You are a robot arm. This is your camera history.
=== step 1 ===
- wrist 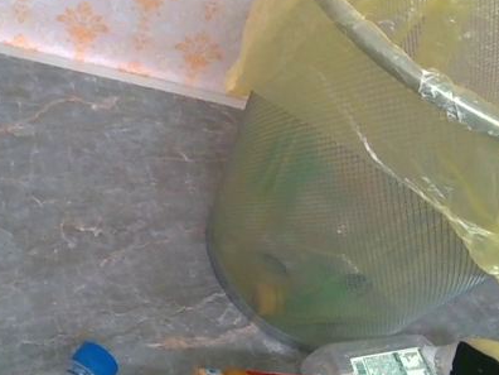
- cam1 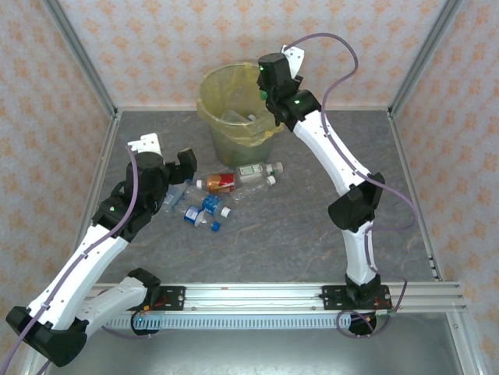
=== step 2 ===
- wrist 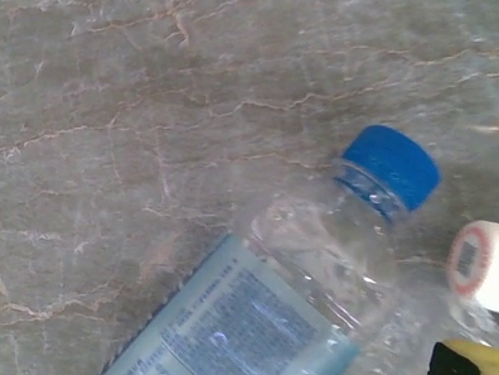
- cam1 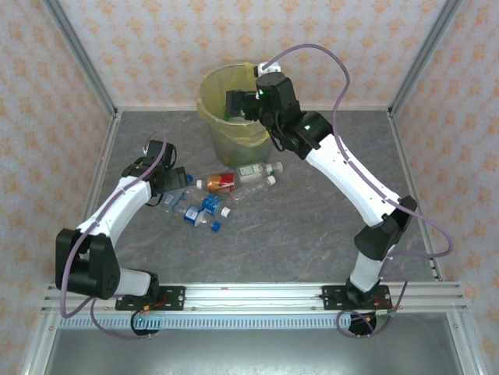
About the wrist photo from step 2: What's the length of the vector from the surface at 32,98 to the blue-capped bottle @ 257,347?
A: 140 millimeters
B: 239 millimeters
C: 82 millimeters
A
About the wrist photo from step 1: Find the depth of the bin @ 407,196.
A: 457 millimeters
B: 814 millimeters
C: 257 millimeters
C
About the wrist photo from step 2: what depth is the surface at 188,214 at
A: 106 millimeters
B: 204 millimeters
B
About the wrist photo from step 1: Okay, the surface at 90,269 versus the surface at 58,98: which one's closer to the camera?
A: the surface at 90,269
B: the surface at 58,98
A
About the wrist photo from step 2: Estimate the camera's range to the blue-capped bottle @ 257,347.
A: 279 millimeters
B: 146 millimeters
B
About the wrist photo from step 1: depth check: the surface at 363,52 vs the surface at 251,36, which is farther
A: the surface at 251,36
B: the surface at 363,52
A
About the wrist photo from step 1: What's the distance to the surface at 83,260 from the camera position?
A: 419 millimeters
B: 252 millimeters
A
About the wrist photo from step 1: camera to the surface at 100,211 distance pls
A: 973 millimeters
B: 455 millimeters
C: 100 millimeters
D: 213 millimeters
B
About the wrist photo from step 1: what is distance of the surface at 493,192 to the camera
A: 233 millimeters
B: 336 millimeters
A
